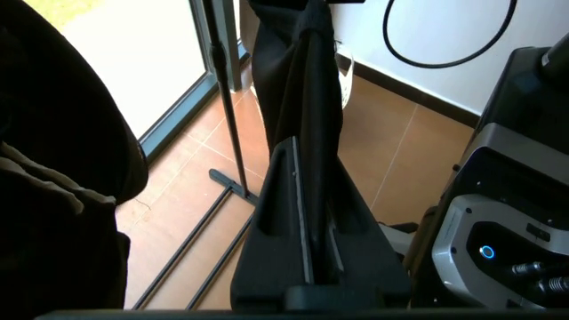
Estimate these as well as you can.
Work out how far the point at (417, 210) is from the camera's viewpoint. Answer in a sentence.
I'd estimate 1.3 metres.
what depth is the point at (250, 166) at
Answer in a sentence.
That's 1.4 metres.
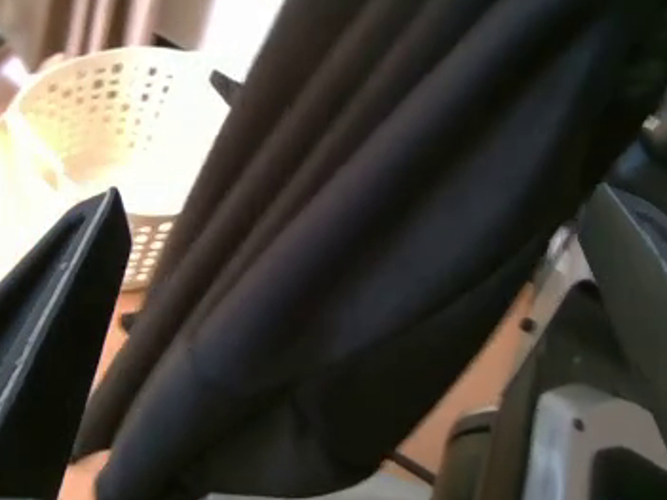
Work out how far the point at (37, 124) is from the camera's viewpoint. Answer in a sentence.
I'd estimate 1.1 metres.
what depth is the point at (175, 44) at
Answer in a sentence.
That's 1.6 metres.
